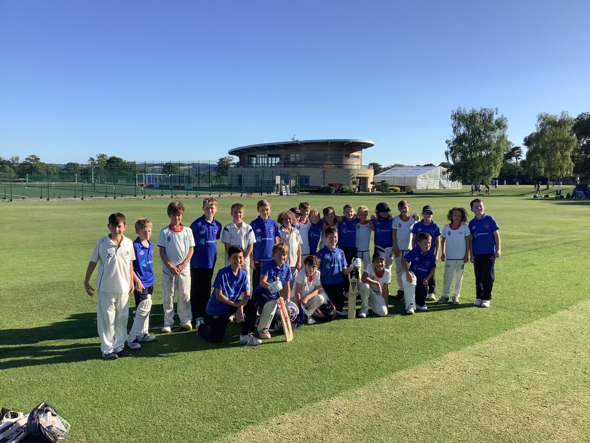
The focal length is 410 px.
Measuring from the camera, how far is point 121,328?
4895 millimetres

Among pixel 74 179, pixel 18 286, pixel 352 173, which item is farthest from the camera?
pixel 352 173

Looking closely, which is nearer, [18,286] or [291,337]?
[291,337]

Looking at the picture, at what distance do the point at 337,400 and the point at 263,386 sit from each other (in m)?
0.76

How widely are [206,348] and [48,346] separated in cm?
195

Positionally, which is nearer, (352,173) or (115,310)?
(115,310)

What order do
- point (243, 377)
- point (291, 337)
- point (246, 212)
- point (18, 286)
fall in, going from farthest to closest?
point (246, 212) > point (18, 286) > point (291, 337) > point (243, 377)

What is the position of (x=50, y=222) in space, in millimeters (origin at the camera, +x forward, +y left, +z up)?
(18188, 10743, -32)

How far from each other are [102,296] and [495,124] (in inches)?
2569

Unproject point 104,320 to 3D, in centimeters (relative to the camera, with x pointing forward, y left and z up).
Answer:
(473, 217, -113)

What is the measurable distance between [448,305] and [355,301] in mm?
1911

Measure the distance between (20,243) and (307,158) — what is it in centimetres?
6584

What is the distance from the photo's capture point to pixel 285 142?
7781 cm

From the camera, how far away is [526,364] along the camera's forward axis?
4.68m

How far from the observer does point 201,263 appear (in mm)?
6086

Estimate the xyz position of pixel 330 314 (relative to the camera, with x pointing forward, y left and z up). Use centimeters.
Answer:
(627, -53, -141)

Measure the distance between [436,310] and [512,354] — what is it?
6.22 feet

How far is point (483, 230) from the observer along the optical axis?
7.10 m

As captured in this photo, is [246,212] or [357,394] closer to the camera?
[357,394]

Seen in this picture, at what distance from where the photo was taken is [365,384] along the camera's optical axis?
4.20 meters

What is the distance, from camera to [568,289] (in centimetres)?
790

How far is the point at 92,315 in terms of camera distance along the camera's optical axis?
6.46m

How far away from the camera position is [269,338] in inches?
216
